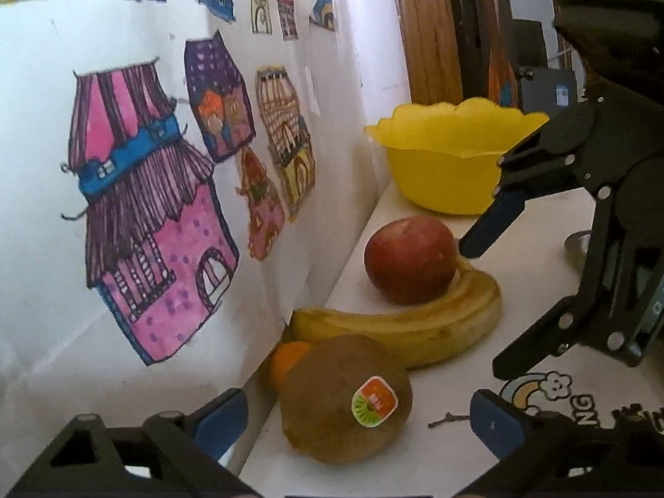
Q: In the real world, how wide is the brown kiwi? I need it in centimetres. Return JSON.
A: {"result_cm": 6.1}
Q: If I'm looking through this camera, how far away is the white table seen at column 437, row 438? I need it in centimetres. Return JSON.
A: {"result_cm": 18.1}
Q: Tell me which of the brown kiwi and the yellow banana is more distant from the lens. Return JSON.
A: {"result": "yellow banana"}
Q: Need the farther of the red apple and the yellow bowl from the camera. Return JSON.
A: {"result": "yellow bowl"}
